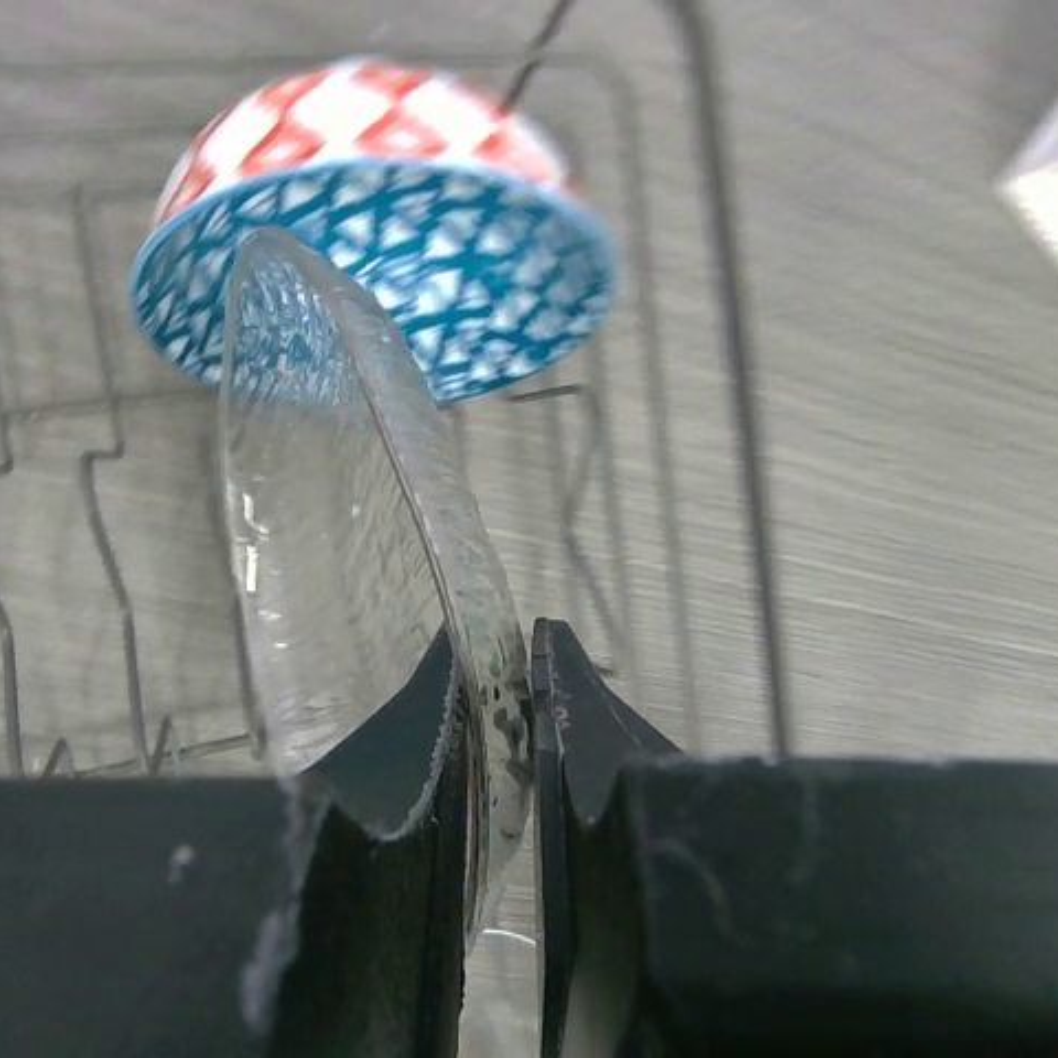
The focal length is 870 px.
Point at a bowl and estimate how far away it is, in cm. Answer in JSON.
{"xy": [459, 236], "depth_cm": 23.1}
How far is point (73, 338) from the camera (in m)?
0.268
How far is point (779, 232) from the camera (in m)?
0.334
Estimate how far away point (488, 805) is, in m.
0.112
